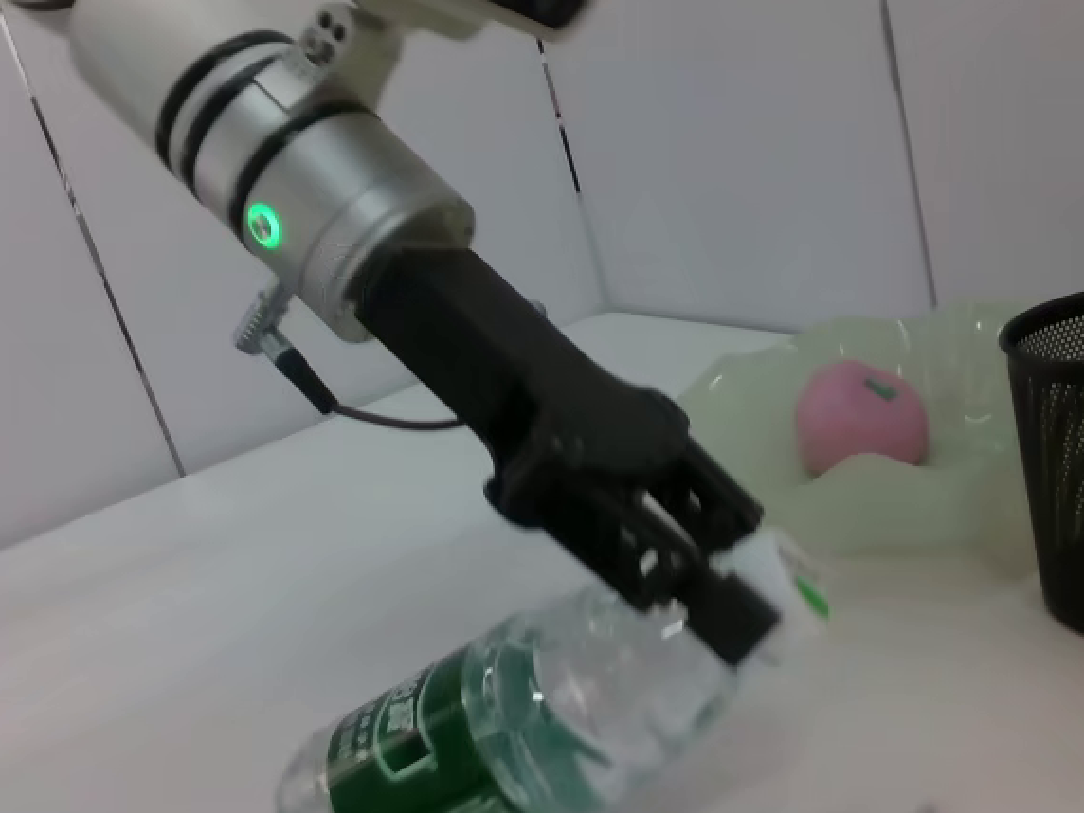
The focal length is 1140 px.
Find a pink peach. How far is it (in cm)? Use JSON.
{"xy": [861, 419], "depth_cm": 54.3}
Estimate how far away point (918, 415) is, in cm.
55.2
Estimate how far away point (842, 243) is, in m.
0.761
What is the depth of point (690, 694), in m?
0.314
